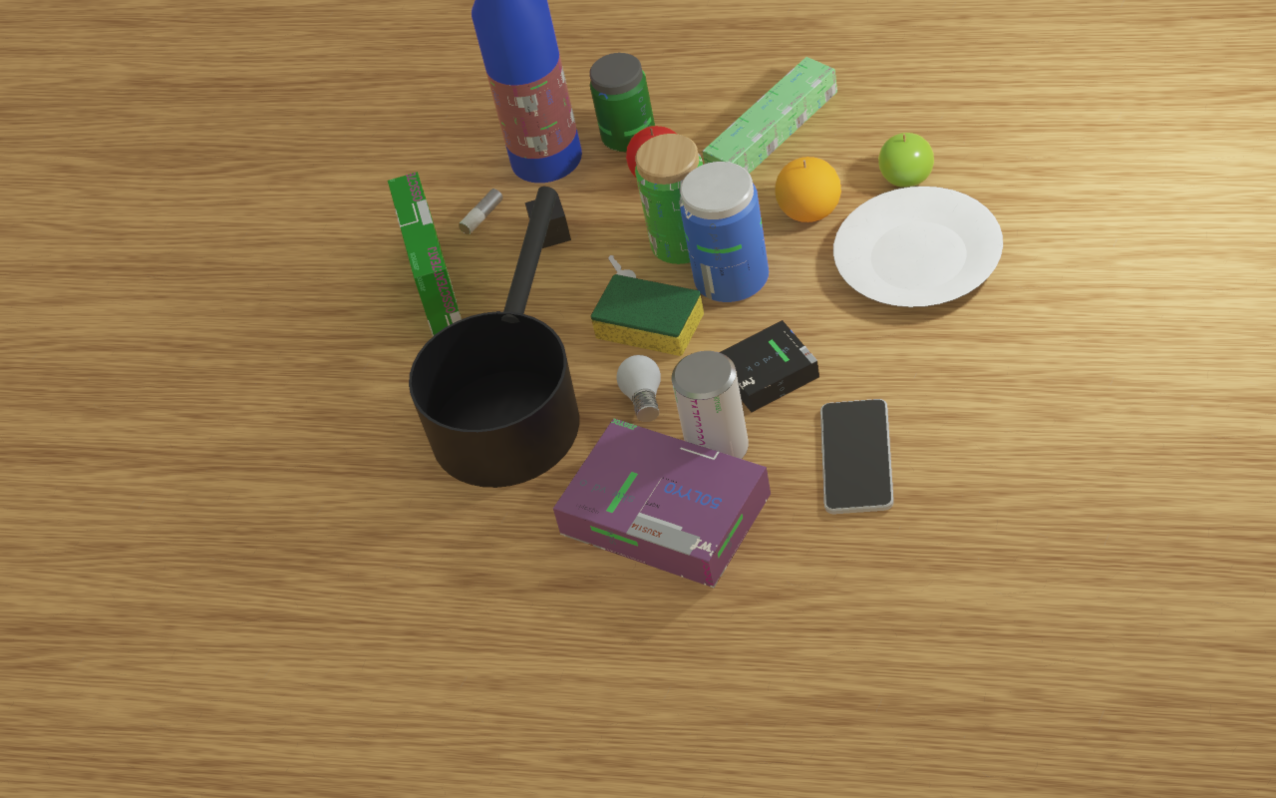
To fit around the plate, the fingers should spread 0.19 metres.
The real-world distance between the plate at 918,246 and the box at 775,116 is approximately 0.26 metres.
The camera depth at the plate is 2.44 metres.
